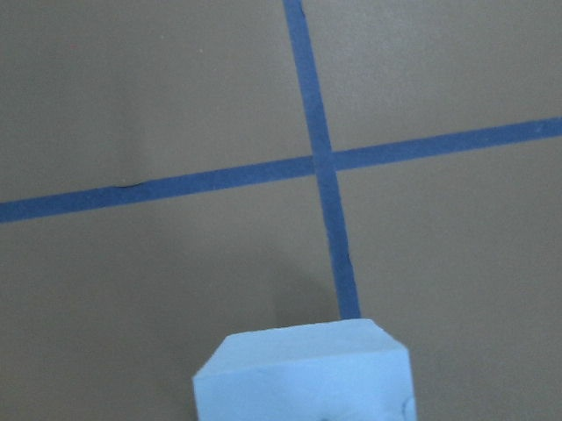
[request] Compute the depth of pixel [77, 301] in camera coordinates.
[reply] ~198 mm.
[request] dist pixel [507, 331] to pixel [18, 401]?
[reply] ~237 mm.
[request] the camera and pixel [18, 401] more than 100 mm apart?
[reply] Yes.
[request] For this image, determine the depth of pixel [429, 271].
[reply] ~199 mm.
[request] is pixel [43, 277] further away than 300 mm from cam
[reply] No.
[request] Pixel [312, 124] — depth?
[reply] ~205 mm.
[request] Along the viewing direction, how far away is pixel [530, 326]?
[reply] ~197 mm.
